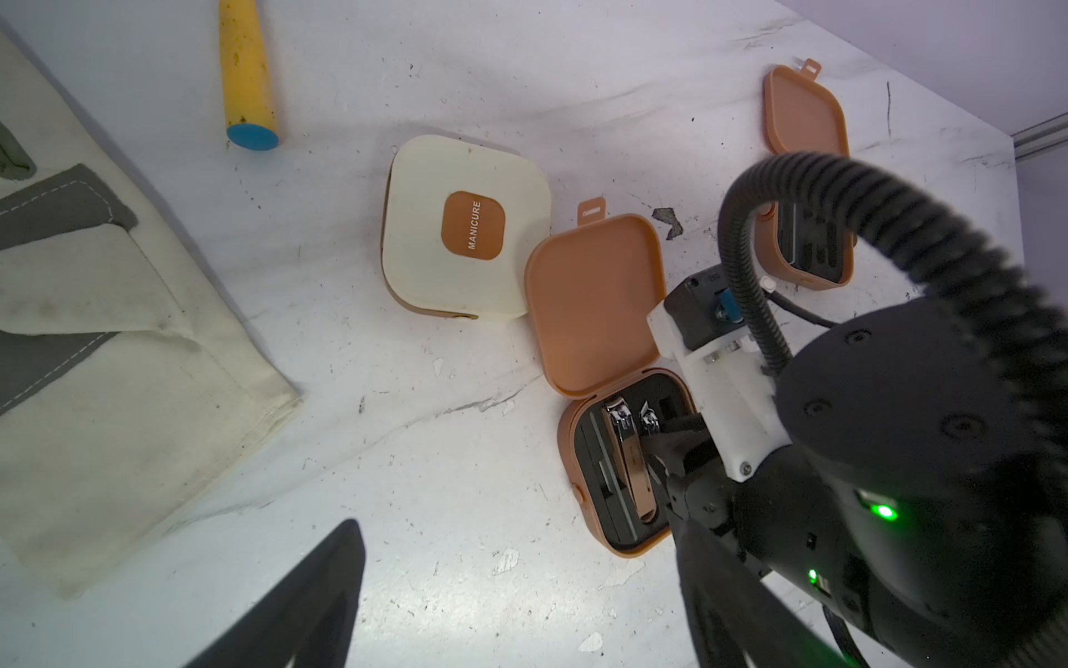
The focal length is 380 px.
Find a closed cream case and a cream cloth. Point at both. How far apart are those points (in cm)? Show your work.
Closed cream case: pixel (462, 231), depth ≈ 24.1 cm
Cream cloth: pixel (114, 347), depth ≈ 19.7 cm
Gap across the image ≈ 18.8 cm
Depth gap = 24.1 − 19.7 = 4.4 cm
Straight-line distance = √(gap across the image² + depth gap²) = √(18.8² + 4.4²) = 19.3 cm
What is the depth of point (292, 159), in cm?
24.0
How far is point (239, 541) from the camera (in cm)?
20.7
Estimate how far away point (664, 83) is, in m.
0.346
